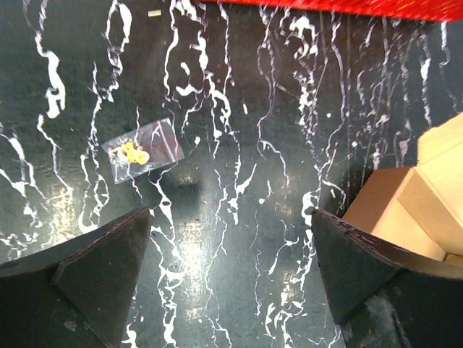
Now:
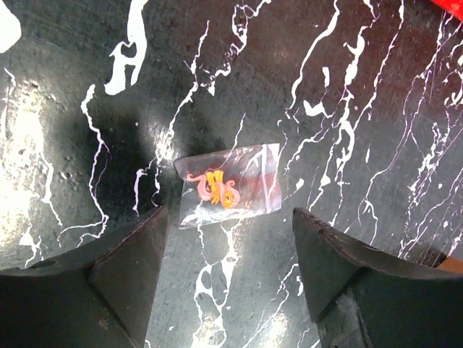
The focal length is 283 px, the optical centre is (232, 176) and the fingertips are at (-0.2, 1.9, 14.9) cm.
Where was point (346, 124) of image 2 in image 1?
[216, 92]
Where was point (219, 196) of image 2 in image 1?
[134, 157]
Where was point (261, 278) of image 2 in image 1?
[196, 214]
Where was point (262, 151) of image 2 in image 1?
[159, 125]
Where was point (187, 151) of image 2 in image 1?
[107, 137]
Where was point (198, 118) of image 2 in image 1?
[108, 117]
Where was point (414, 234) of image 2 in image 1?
[326, 158]
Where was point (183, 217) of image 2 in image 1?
[115, 175]
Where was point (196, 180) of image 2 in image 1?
[115, 151]
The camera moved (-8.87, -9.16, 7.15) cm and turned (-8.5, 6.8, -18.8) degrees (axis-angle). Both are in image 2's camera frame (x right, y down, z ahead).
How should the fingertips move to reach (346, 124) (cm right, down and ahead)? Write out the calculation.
Match in image 1: (216, 92)
Lens distortion: small
With the camera's turn undone = (216, 92) rotated by (8.5, -6.8, 18.8) degrees = (218, 37)
Parallax in x = 218 - 346 = -128 px
Pixels from centre = 218 - 232 = -14 px
Depth = (focal length × move right - pixels from centre × move ahead) / parallax = (283 × (-8.87) - (-14) × 7.15) / (-128) = (-2510.21 - (-100.1)) / (-128) = -2410.11 / (-128) = 18.8 cm
Right of the camera = (x - centre x) × depth / focal length = (346 - 232) × 18.8 / 283 = 7.6 cm
Down from the camera = (y - centre y) × depth / focal length = (124 - 176) × 18.8 / 283 = -3.5 cm
From the fingertips = (right, down, depth) - fingertips = (7.6, -3.5, 18.8) - (-0.2, 1.9, 14.9) = (7.8, -5.4, 3.9) cm
Between the fingers? no
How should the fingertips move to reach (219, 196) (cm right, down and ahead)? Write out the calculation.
Match in image 1: (134, 157)
Lens distortion: small
With the camera's turn undone = (134, 157) rotated by (8.5, -6.8, 18.8) degrees = (111, 74)
Parallax in y = 74 - 196 = -122 px
Pixels from centre = 74 - 176 = -102 px
Depth = (focal length × move down - pixels from centre × move ahead) / parallax = (283 × (-9.16) - (-102) × 7.15) / (-122) = (-2592.28 - (-729.3)) / (-122) = -1862.98 / (-122) = 15.3 cm
Right of the camera = (x - centre x) × depth / focal length = (219 - 232) × 15.3 / 283 = -0.7 cm
Down from the camera = (y - centre y) × depth / focal length = (196 - 176) × 15.3 / 283 = 1.1 cm
From the fingertips = (right, down, depth) - fingertips = (-0.7, 1.1, 15.3) - (-0.2, 1.9, 14.9) = (-0.5, -0.8, 0.4) cm
Between the fingers? maybe
